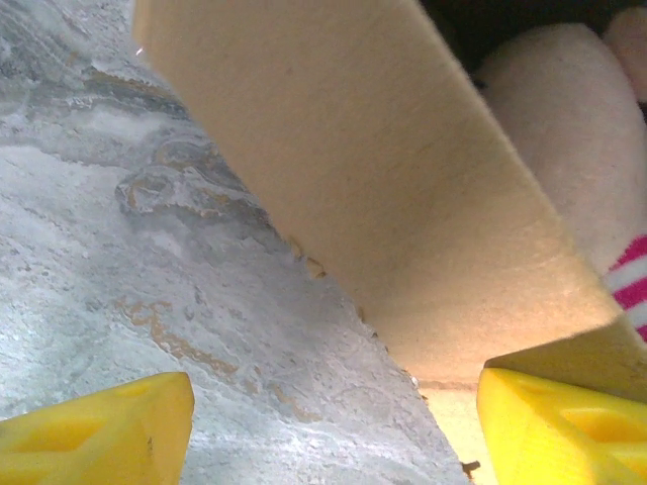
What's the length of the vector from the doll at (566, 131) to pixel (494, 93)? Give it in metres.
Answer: 0.025 m
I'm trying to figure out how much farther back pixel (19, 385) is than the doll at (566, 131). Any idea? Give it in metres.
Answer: 0.077 m
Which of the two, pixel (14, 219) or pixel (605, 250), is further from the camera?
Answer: pixel (14, 219)
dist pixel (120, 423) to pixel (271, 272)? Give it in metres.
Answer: 0.150 m
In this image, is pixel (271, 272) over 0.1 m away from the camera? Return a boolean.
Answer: true
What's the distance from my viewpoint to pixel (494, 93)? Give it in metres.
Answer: 0.126 m
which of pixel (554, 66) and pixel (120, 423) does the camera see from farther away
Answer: pixel (554, 66)
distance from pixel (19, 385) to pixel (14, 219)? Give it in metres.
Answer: 0.082 m
